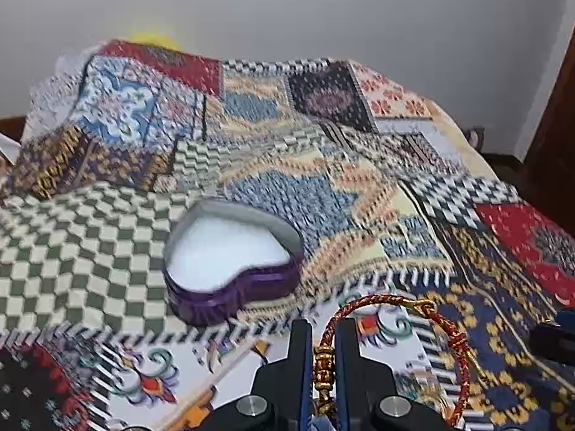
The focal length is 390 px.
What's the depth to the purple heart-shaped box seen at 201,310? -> 23.6cm
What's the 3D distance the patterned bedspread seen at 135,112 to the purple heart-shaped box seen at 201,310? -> 38.0cm
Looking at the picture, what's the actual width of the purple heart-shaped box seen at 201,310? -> 9.7cm
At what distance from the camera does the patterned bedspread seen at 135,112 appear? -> 47.9cm
